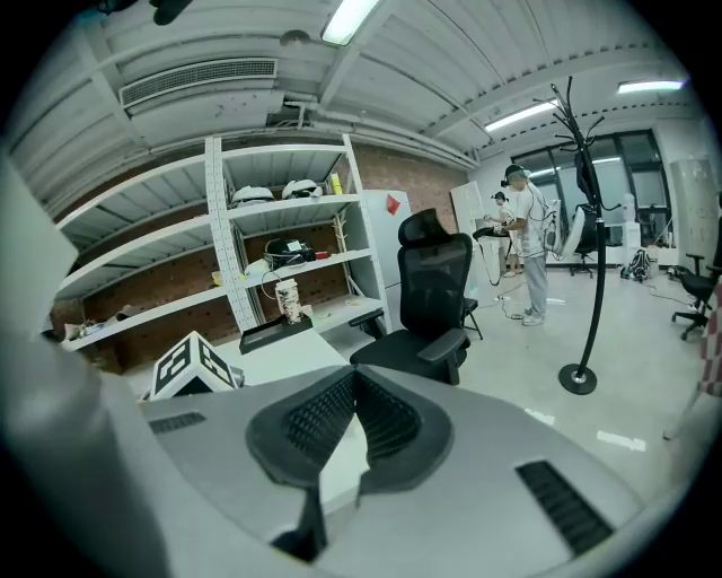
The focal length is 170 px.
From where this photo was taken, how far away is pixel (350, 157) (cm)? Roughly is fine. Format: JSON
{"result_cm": 113}
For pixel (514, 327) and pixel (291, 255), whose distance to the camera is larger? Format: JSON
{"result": "pixel (514, 327)"}
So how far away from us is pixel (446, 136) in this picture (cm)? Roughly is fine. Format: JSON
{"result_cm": 229}
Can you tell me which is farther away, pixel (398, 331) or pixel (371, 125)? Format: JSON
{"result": "pixel (371, 125)"}
